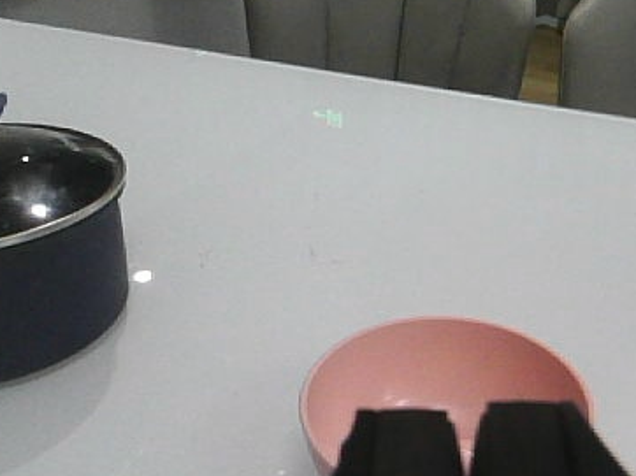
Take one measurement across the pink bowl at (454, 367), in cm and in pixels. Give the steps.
Actual size ≈ 13.4 cm
Edge pixels: (301, 402), (580, 381)
Size in the image = sqrt((580 - 301)^2 + (402 - 381)^2) = 280 px
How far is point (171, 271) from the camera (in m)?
0.595
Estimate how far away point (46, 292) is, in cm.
46.7
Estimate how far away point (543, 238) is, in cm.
67.2
